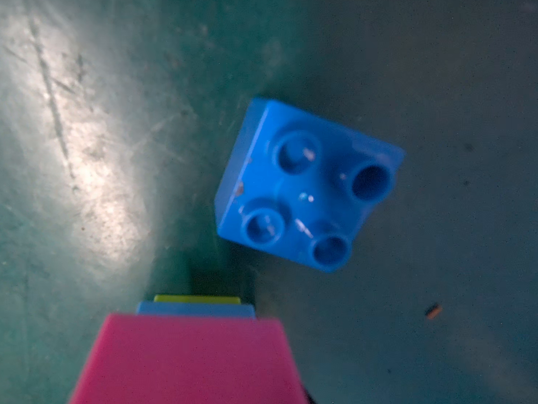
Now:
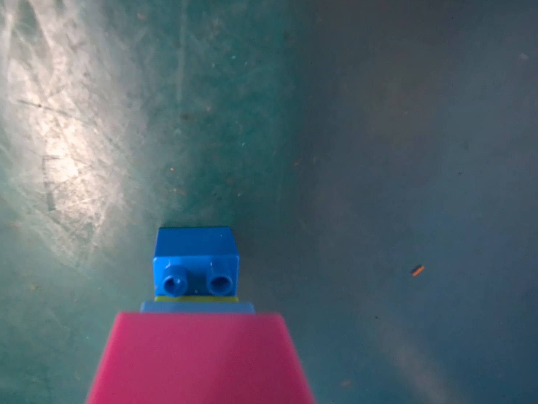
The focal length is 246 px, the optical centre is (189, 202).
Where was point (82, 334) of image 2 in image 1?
[45, 402]
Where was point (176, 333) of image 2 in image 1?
moved
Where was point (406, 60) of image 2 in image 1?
[347, 48]
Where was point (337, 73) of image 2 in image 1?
[251, 86]
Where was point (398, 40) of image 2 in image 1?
[327, 25]
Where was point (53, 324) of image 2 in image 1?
[15, 394]
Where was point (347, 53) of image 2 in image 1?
[257, 58]
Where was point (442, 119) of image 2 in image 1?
[427, 114]
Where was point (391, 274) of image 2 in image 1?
[402, 320]
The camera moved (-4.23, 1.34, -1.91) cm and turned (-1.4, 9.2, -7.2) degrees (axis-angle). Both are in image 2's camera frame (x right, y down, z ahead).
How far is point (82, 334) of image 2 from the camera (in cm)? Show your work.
Match in image 1: (45, 402)
Lens distortion: small, but non-square pixels can throw off triangulation
Depth by eye ~ 12.5 cm
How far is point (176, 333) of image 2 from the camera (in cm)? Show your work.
Match in image 1: it moved, so can't triangulate
Depth by eye ~ 5.8 cm
